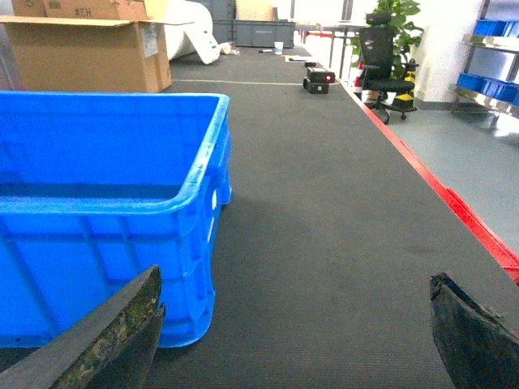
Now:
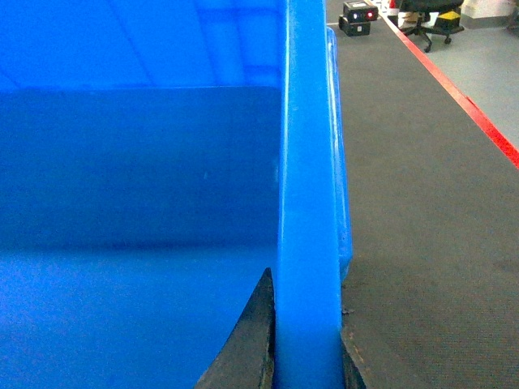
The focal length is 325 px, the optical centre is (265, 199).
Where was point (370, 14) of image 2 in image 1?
[328, 78]
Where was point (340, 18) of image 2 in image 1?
[305, 79]
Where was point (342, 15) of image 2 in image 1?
[306, 77]
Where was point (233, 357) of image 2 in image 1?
on the gripper
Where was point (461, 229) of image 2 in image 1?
[380, 222]
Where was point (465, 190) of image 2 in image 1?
[388, 198]
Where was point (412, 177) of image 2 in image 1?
[347, 188]
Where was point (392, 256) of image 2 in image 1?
[322, 236]
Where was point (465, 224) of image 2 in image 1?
[384, 219]
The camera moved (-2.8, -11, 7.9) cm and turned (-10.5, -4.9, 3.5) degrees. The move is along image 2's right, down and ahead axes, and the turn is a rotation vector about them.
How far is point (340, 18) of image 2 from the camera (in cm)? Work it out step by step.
In image 1: (305, 79)
Lens distortion: small
Corrected for the turn = (305, 79) rotated by (10.5, 4.9, -3.5) degrees = (329, 0)
Shift in y = 0 − 18 = -18 px
Pixels from centre = 0 − 199 = -199 px
Depth = (focal length × move down − pixels from centre × move ahead) ÷ shift = (325 × (-11) − (-199) × 7.9) ÷ (-18) = (-3575 − (-1572.1)) ÷ (-18) = -2002.9 ÷ (-18) = 111.3 cm
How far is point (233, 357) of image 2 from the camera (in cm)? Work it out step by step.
In image 1: it moves with the camera, so can't triangulate
Depth by eye ≈ 6.8 cm
